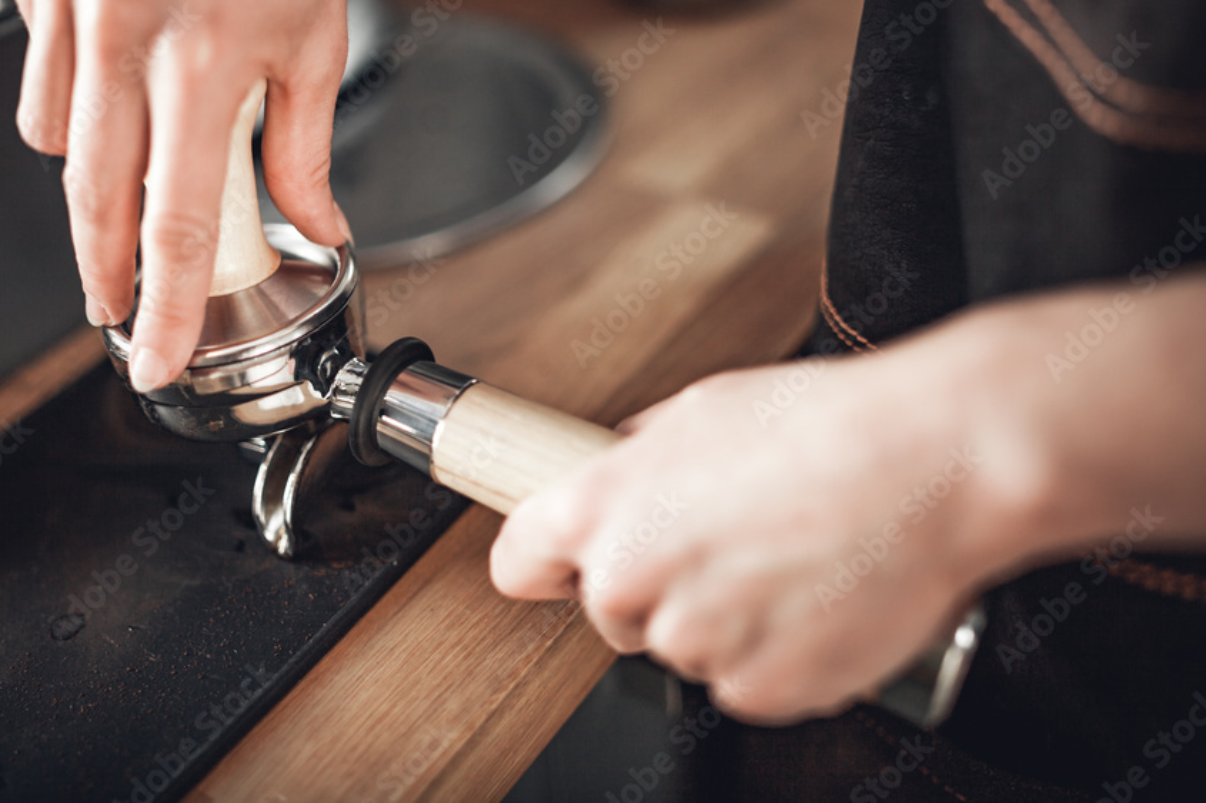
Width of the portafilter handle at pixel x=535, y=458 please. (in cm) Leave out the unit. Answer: 2.7
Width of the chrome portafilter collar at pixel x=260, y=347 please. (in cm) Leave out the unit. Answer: 6.4
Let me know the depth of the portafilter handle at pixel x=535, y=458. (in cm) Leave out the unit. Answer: 32.1
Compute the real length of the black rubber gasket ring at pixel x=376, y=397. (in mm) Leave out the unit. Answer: 33
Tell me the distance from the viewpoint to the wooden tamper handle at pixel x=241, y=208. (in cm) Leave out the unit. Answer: 36.2
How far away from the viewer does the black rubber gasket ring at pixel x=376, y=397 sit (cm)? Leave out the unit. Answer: 34.7
